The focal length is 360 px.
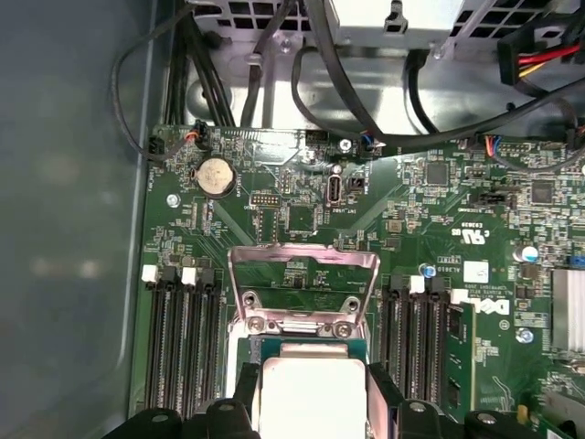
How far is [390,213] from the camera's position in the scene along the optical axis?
0.655 feet

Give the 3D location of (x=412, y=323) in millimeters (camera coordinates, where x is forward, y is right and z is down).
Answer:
(190, 63, 52)

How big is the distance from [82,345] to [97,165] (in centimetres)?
7.8

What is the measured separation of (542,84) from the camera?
0.206 meters

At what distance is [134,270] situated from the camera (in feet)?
0.644

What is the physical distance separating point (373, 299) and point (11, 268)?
15.8 centimetres

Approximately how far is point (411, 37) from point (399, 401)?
0.124 meters

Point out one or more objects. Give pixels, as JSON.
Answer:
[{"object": "cpu cover", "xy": [304, 251]}]

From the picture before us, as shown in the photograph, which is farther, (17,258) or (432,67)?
(432,67)

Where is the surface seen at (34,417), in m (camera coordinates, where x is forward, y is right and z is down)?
(0.128, -0.093, 0.069)

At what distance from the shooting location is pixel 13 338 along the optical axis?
0.116m

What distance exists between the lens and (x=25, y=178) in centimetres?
11.6

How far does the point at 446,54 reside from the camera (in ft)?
0.720

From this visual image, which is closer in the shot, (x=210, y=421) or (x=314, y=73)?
(x=210, y=421)

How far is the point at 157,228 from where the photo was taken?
0.663 feet

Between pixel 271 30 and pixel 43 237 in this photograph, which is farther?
pixel 271 30

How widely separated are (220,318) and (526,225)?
0.574 feet

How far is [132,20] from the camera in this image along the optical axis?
7.13 inches
